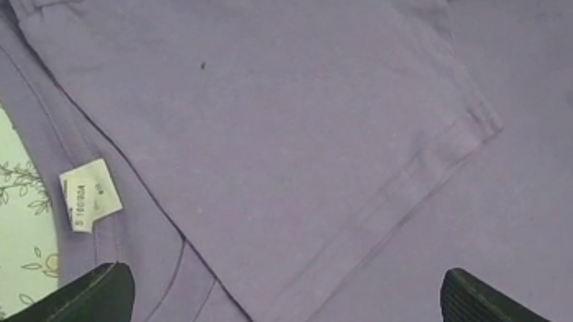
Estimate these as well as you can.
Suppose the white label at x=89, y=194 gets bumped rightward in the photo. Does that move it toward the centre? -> Yes
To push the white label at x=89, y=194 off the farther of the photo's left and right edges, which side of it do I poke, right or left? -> Left
